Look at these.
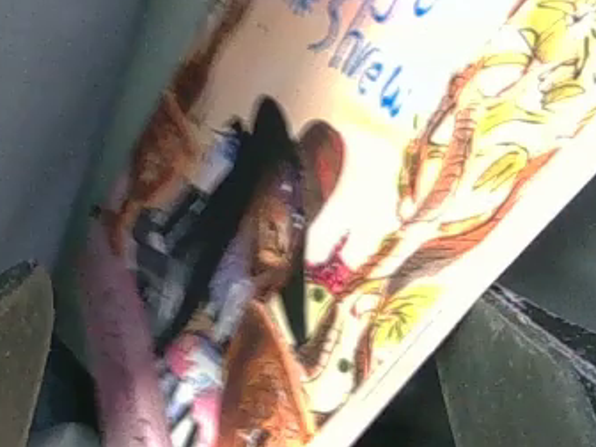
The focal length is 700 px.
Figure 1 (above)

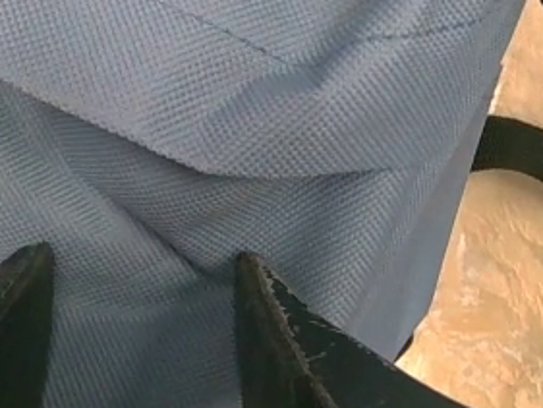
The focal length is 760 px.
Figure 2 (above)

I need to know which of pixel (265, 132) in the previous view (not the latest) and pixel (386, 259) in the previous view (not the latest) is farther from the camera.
It's pixel (265, 132) in the previous view (not the latest).
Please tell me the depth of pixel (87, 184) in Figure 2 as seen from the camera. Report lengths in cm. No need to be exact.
Approximately 15 centimeters.
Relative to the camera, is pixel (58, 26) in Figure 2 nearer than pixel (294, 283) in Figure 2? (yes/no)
yes
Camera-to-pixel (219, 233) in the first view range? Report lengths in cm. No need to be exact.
About 18 centimeters.
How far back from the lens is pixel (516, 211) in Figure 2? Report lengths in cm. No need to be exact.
Looks like 30 centimeters.
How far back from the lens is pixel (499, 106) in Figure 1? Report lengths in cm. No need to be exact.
Depth: 13 centimeters.
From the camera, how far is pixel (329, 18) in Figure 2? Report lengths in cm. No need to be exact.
I'd say 14 centimeters.
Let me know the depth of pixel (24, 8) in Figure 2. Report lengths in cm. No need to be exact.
Roughly 13 centimeters from the viewpoint.
